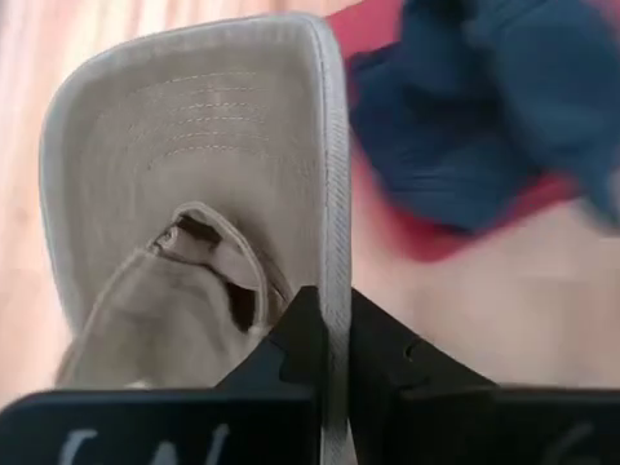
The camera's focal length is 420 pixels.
The camera sees the spot at (x=550, y=110) at a depth of 0.216 metres.
The estimated depth of the spot at (x=226, y=180) from the camera is 0.165 metres.
The estimated depth of the tan hat at pixel (x=199, y=194) from the camera is 0.171 metres.
Of the spot at (x=76, y=308) and the spot at (x=13, y=138), the one farther from the camera is the spot at (x=13, y=138).
Along the camera's viewing axis, the spot at (x=265, y=235) is 0.160 metres out.
In camera coordinates, the spot at (x=63, y=20) has a depth of 0.344 metres.
